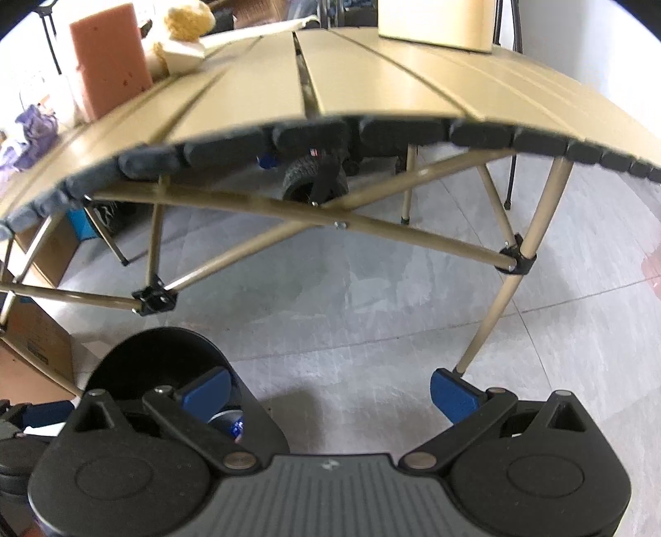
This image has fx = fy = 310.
Would you say the surface at 386,226 sits under 17 inches away from the camera?
A. No B. Yes
=> B. Yes
i need the depth for the surface at 548,312
A. 4.7 inches B. 8.1 inches C. 23.7 inches D. 13.8 inches
=> C. 23.7 inches
quick check: the surface at 399,170 or the surface at 556,462 closer to cam?
A. the surface at 556,462 B. the surface at 399,170
=> A. the surface at 556,462
How far from the surface at 217,251 is the surface at 319,231?
A. 23.7 inches B. 2.4 inches C. 5.1 inches D. 11.0 inches
=> D. 11.0 inches
What depth would a depth sensor at the camera report for the surface at 319,231?
A. 18.3 inches B. 53.0 inches C. 31.1 inches D. 90.3 inches
=> C. 31.1 inches
If I'm looking through this camera, how far away is the surface at 217,251?
A. 18.4 inches B. 11.1 inches C. 30.6 inches
=> C. 30.6 inches
Using depth, how far is the surface at 386,226 from the surface at 548,312?
A. 5.1 inches B. 8.5 inches C. 23.8 inches D. 14.2 inches
=> C. 23.8 inches
